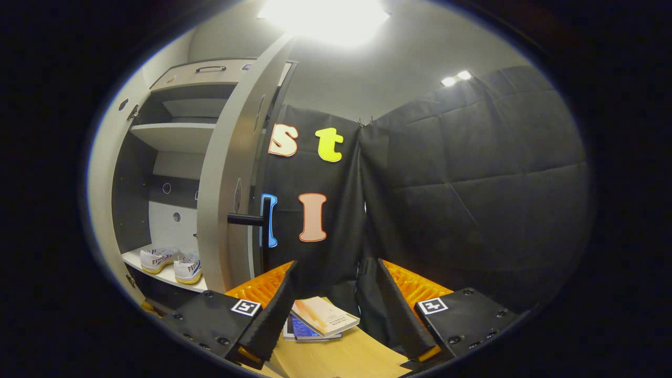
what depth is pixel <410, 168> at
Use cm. Depth: 67.8 centimetres.
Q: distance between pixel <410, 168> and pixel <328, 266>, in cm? My estimate is 74.1 centimetres.
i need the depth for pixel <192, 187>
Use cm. I'd estimate 45.2 centimetres.
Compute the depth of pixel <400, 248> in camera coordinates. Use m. Estimated at 0.694 metres.
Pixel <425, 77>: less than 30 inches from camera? no
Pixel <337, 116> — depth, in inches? Somewhere near 43.0 inches.
